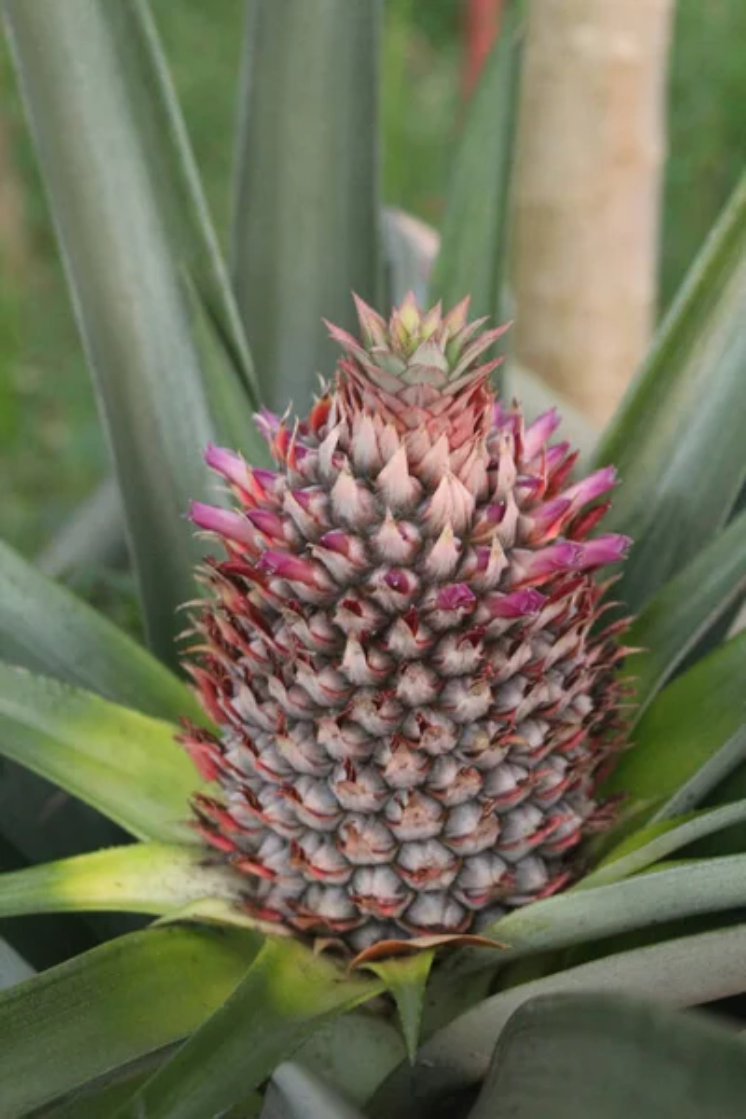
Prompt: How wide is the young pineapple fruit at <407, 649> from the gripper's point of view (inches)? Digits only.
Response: 3.6

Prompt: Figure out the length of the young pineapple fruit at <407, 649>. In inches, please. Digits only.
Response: 5.6

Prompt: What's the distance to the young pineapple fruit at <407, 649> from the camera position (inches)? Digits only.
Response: 15.5

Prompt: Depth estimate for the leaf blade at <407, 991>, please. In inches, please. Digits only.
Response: 15.2

